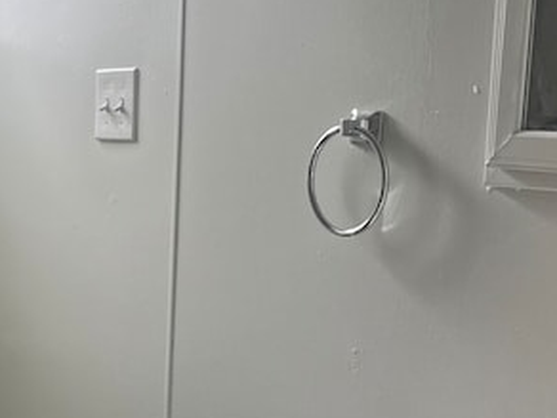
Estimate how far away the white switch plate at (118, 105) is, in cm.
229.9
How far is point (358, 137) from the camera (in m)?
1.72
